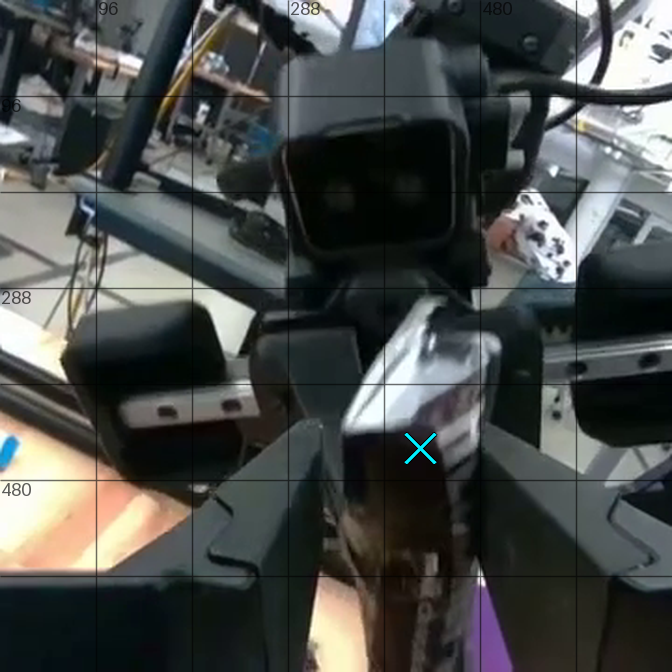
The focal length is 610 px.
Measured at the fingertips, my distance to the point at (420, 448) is 2.5cm.
